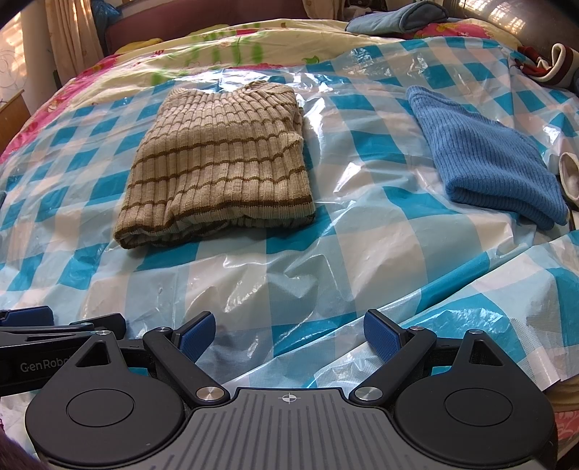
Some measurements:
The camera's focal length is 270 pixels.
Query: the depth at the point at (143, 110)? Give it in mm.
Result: about 398 millimetres
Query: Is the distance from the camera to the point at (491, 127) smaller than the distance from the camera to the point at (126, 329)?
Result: no
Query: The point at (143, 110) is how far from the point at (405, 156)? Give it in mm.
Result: about 448 millimetres
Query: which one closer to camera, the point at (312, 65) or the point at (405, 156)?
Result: the point at (405, 156)
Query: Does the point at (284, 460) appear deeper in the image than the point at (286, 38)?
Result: no
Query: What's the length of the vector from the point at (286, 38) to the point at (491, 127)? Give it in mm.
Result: about 476 millimetres
